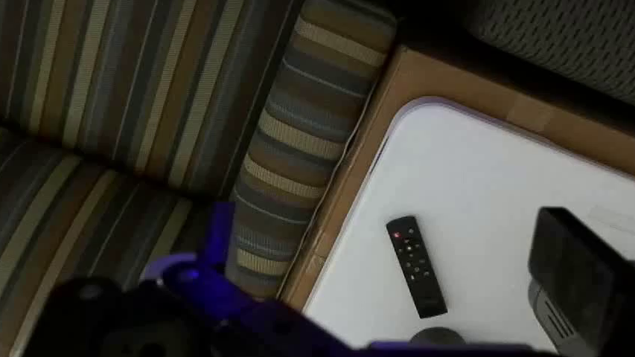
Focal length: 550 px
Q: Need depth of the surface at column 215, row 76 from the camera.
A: 935 millimeters or so.
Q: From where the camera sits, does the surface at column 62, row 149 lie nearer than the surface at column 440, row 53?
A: No.
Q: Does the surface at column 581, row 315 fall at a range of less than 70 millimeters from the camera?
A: No.
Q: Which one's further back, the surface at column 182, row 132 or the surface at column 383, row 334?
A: The more distant is the surface at column 182, row 132.
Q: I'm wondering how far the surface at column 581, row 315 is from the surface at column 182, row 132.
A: Just about 902 millimeters.
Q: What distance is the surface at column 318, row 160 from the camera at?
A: Its depth is about 766 millimeters.
